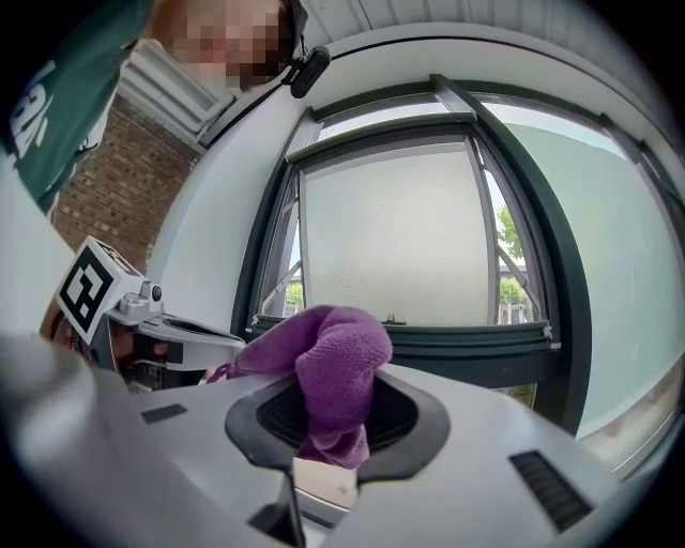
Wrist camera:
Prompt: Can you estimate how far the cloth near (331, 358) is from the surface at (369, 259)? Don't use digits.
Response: fifty-seven centimetres

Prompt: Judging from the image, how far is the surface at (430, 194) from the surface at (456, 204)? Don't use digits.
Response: ten centimetres

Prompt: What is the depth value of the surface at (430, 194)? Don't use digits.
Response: fifty-three centimetres

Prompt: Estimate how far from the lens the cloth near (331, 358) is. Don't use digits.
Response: seven centimetres

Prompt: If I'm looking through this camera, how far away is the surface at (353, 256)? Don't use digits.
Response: sixty-five centimetres

